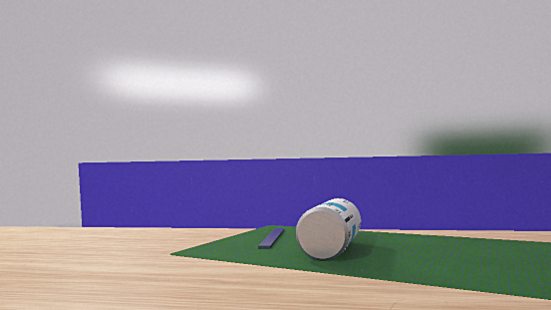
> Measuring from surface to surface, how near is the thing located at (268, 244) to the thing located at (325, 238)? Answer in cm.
5.9 cm
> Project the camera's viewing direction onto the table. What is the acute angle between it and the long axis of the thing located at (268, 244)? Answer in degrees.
9°
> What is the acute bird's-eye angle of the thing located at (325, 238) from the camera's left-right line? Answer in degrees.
70°
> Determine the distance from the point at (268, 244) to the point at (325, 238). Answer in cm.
11.8 cm
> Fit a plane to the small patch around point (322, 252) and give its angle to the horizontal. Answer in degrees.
89°
